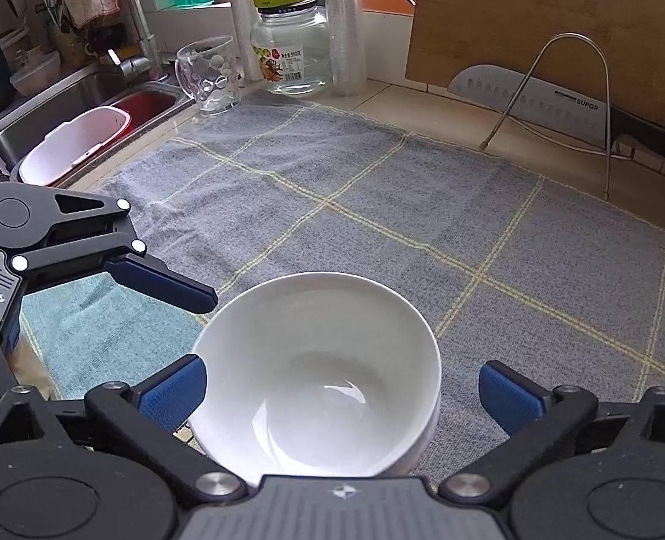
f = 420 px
1. Tell me the distance from the camera to point (x=94, y=127). (Unit: inches) Round it. Reply in plain English.
The depth is 25 inches.
2. Tell which is farther away: point (x=277, y=49) or point (x=218, y=281). Reply in plain English.
My answer is point (x=277, y=49).
3. Depth comparison between point (x=142, y=134) and point (x=364, y=128): which is farther? Reply in plain English.
My answer is point (x=142, y=134).
4. Work out how far point (x=576, y=157) is from the camera's viewpoint. (Unit: inches) Round it. Reply in plain English.
Approximately 16 inches.
5. Estimate the real-world distance between point (x=364, y=128) and point (x=142, y=134). (Unit: inches) Round it. Reply in plain English.
Roughly 13 inches.
